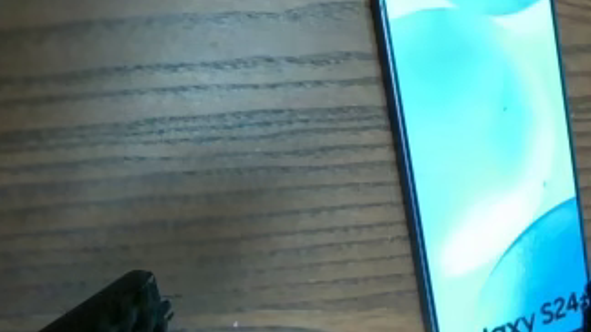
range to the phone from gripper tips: 5.5 inches
